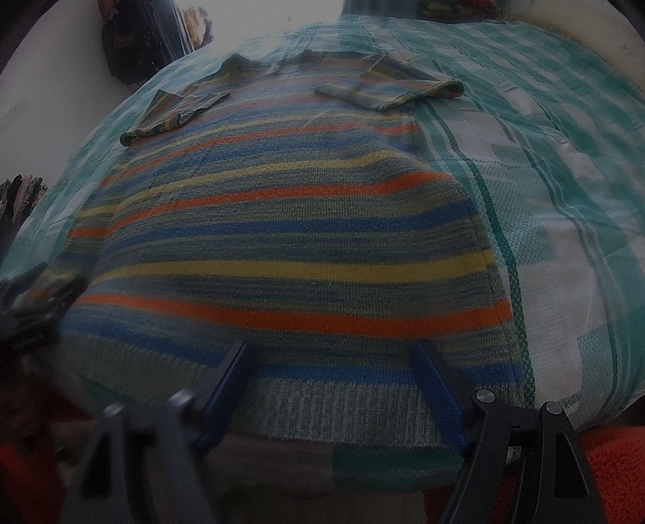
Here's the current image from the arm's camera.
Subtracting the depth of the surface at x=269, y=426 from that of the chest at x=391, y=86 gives 15.7 cm.
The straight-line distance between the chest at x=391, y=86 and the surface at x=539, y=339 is 29.1 cm.
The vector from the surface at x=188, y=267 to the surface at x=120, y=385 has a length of 7.9 cm.
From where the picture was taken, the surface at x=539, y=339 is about 9.0 cm away.
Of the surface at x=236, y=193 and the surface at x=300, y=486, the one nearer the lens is the surface at x=300, y=486.
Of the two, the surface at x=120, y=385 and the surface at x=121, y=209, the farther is the surface at x=121, y=209.
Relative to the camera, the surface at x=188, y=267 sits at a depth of 13.2 cm.
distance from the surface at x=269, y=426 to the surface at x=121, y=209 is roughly 21.2 cm
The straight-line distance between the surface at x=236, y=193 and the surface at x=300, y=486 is 17.4 cm.
